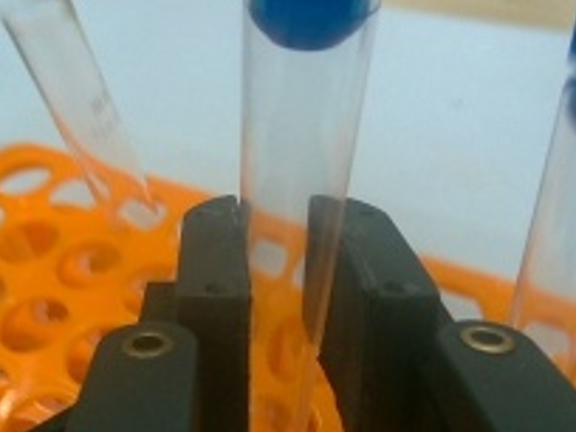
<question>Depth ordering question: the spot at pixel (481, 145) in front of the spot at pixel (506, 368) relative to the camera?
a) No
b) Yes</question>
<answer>a)</answer>
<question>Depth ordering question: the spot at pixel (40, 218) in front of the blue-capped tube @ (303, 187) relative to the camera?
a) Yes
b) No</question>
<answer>b)</answer>
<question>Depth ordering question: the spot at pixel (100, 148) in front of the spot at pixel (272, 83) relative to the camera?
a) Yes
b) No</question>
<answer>b)</answer>
